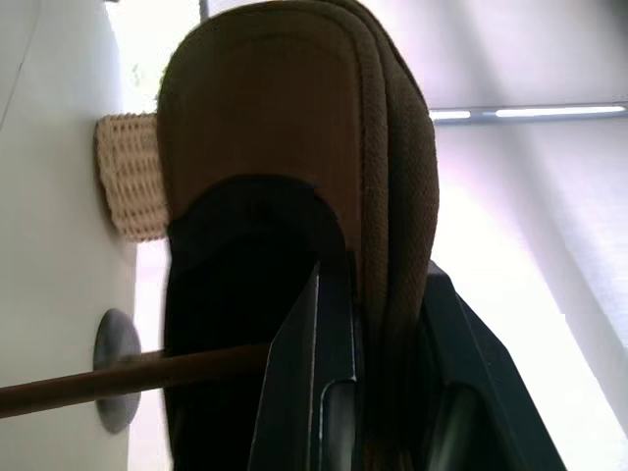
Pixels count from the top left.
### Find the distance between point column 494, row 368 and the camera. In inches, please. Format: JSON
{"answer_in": 2.4}

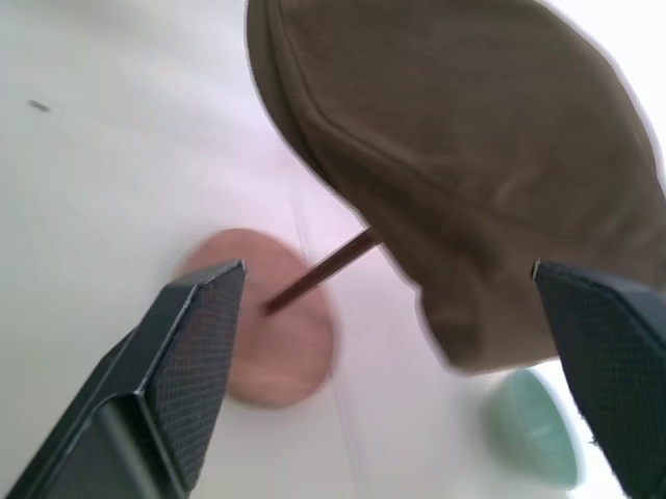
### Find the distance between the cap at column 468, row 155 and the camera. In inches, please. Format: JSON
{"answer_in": 5.2}

